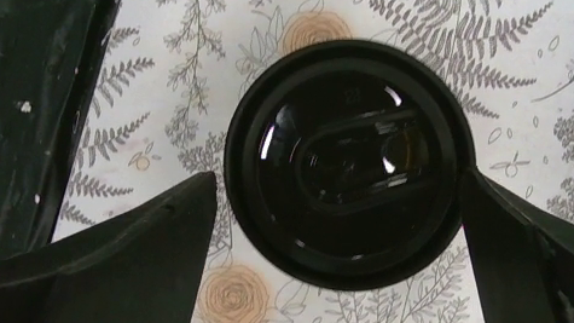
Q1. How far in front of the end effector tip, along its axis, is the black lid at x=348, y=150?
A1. 0.008m

